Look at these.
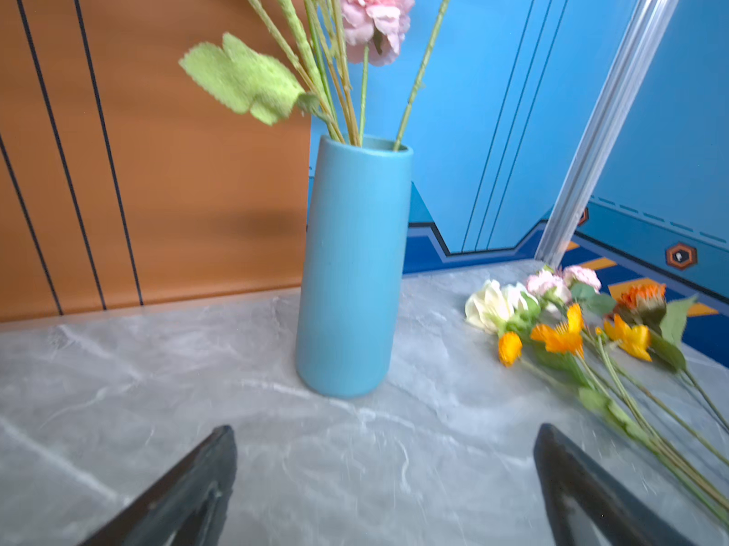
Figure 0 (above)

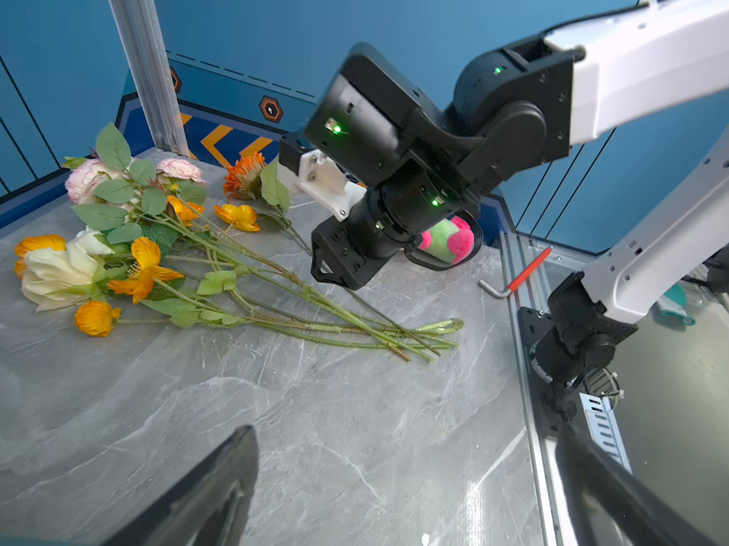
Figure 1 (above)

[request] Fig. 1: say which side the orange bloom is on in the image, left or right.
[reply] left
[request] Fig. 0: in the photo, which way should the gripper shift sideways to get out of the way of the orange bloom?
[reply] left
